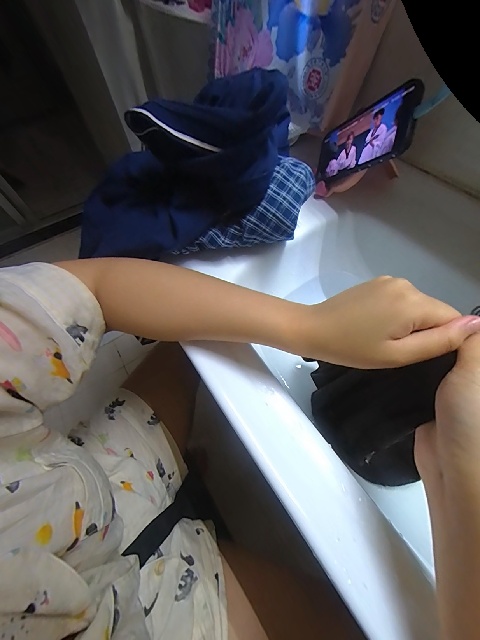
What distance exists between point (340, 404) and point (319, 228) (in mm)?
262

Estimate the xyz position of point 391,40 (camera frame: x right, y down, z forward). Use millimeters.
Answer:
(212, -393, 349)

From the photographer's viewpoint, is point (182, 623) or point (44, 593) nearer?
point (44, 593)

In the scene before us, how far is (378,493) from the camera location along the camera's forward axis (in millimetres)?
308

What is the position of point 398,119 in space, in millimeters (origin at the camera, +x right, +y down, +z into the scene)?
(178, -227, 281)

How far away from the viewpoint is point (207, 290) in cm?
23.3

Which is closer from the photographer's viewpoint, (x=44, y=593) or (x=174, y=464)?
(x=44, y=593)

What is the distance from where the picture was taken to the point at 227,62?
1.259 feet

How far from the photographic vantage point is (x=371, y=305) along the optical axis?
7.20 inches

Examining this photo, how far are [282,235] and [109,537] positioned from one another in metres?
0.387

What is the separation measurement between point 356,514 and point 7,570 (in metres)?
0.246

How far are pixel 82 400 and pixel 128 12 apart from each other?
50.13 inches

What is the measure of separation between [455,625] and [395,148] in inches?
15.54

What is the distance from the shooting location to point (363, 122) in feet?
1.060

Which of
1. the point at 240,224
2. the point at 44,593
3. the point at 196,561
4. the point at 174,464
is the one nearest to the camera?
the point at 44,593

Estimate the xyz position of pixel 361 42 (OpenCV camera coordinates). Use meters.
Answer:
(0.151, -0.345, 0.309)

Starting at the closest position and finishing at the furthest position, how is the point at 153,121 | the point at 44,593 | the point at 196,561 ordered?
the point at 44,593 → the point at 153,121 → the point at 196,561

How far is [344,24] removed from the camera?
11.47 inches

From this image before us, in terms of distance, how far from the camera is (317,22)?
30.3 centimetres

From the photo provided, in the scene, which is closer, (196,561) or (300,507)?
(300,507)

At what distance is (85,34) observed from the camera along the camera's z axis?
52.8 centimetres

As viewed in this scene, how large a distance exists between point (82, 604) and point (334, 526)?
7.65 inches

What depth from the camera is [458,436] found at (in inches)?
5.66
